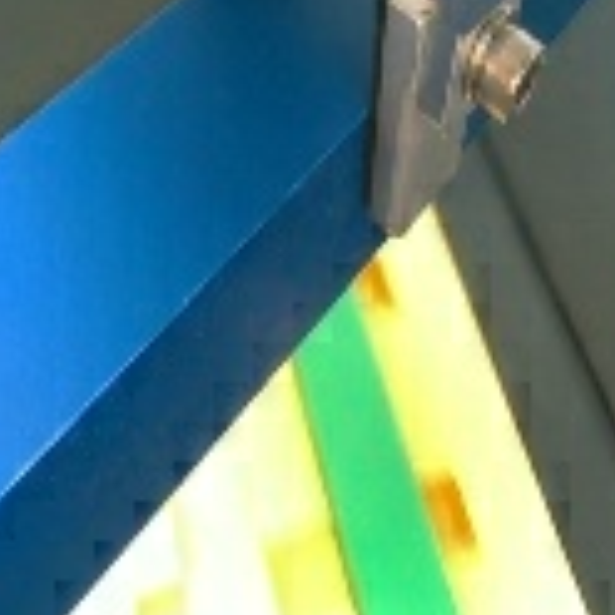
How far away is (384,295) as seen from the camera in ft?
1.375

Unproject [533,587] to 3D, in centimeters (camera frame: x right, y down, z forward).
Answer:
(10.2, 9.5, 35.7)

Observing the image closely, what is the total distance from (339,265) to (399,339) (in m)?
0.280

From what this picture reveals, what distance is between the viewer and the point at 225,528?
369mm

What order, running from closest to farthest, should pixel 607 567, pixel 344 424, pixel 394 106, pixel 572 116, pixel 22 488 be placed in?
pixel 22 488 < pixel 394 106 < pixel 344 424 < pixel 607 567 < pixel 572 116

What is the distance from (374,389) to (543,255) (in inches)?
6.86

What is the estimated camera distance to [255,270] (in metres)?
0.111

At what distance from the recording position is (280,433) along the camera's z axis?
38.8cm

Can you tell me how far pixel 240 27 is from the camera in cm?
12.9

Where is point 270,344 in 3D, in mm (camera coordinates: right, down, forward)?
(-6, 4, 124)

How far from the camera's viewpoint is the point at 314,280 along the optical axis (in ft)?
0.416

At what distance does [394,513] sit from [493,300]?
6.80 inches

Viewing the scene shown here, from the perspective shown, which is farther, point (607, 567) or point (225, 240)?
point (607, 567)

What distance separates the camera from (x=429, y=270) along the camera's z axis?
42.5cm

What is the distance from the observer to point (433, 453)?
15.10 inches

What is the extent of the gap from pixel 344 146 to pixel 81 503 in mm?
54

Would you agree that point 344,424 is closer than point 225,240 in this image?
No

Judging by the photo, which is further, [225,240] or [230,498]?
[230,498]

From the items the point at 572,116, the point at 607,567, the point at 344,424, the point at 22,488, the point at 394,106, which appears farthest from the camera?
the point at 572,116

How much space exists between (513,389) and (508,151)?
0.415 feet

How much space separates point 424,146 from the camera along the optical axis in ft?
0.386

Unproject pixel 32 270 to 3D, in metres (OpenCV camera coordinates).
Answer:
(-0.037, -0.004, 0.103)

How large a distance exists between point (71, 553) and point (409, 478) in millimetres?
260
